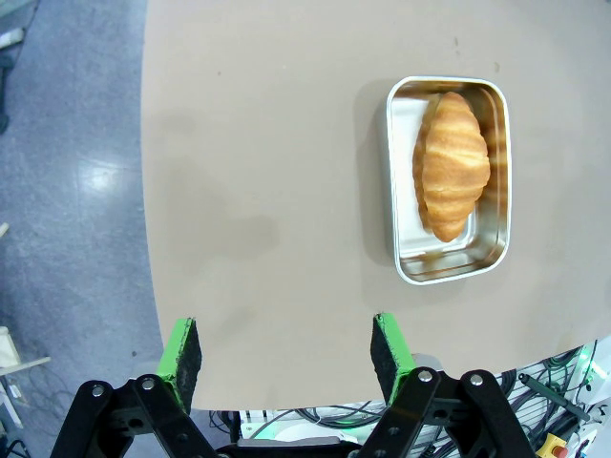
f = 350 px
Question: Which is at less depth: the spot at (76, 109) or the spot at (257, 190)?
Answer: The spot at (257, 190)

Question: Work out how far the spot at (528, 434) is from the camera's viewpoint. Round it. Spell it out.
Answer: Twenty-eight inches

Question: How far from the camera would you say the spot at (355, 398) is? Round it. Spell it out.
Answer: Sixteen inches

